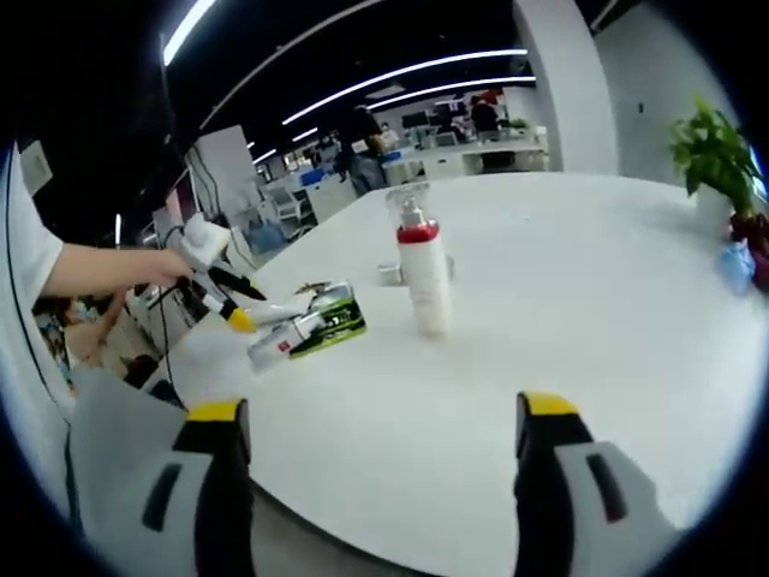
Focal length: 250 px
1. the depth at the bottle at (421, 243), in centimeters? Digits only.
22.6
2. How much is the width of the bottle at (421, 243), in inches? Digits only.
1.7
